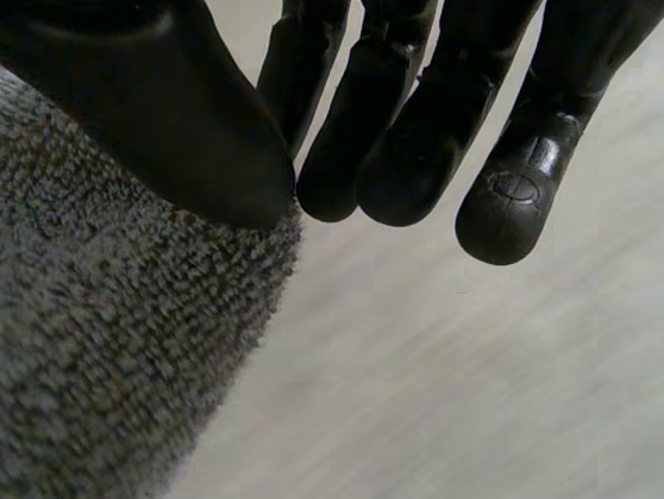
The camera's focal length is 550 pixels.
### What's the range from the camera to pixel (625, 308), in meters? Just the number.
0.535

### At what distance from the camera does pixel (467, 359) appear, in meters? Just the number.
0.510

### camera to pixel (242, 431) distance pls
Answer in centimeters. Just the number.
47.9

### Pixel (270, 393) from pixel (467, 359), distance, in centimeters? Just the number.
18.4

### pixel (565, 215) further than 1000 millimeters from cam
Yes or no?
no

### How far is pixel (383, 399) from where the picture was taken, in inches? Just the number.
19.5

